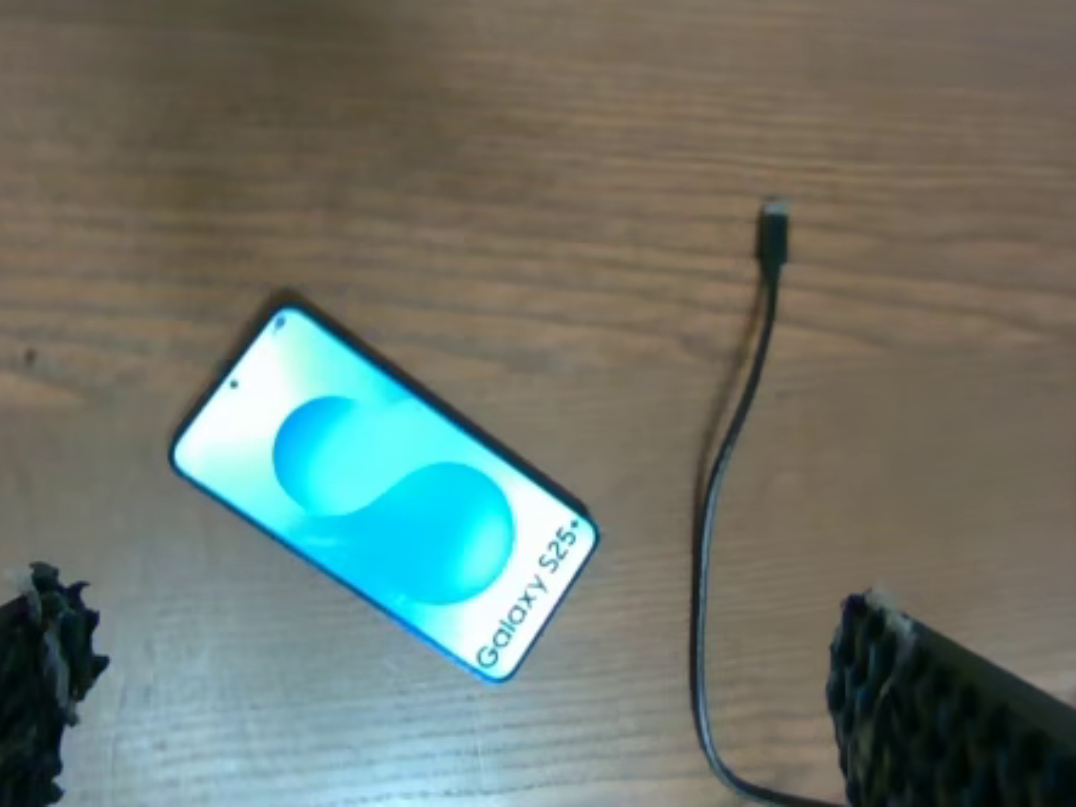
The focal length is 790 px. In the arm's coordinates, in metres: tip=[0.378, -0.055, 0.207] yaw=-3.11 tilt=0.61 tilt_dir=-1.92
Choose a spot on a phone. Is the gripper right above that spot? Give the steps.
Phone: at (321, 443)
Where the gripper would land: (327, 516)
Error right in the image ≈ -0.003 m
Error up in the image ≈ 0.026 m
Image right, in the arm's axes = (cos(yaw), sin(yaw)) = (cos(-3.11), sin(-3.11)) = (-1.000, -0.032)
Image up, in the arm's axes = (-sin(yaw), cos(yaw)) = (0.032, -1.000)
Move = error right · image right + error up · image up = -0.003 · (-1.000, -0.032) + 0.026 · (0.032, -1.000) = (0.004, -0.026) m
Goal = tip + move = (0.378, -0.055) + (0.004, -0.026) = (0.382, -0.081) m
Distance to move = √(0.004² + (-0.026)²) = 0.026 m
Lined up (within 0.02 m)? 0.026 ≥ 0.02, so no
